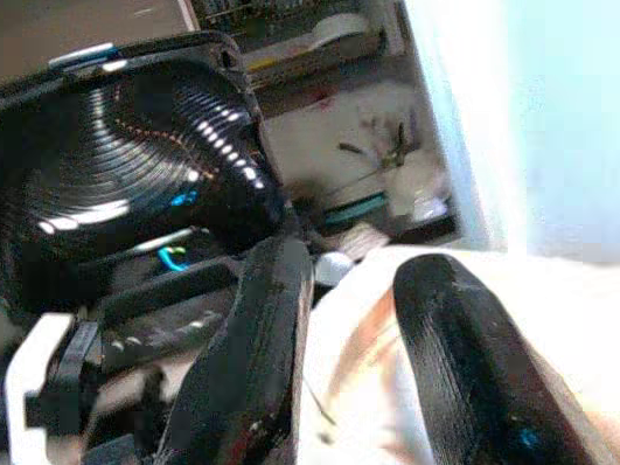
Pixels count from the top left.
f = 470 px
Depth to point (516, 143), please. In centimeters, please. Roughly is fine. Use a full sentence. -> The estimated depth of point (516, 143) from the camera is 30 centimetres.
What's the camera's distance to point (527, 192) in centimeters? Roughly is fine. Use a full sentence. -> The range from the camera to point (527, 192) is 30 centimetres.
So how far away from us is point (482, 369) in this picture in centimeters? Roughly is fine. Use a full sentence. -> By my estimate, point (482, 369) is 6 centimetres from the camera.
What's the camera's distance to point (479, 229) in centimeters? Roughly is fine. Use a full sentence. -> The range from the camera to point (479, 229) is 35 centimetres.
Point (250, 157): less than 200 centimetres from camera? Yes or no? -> yes
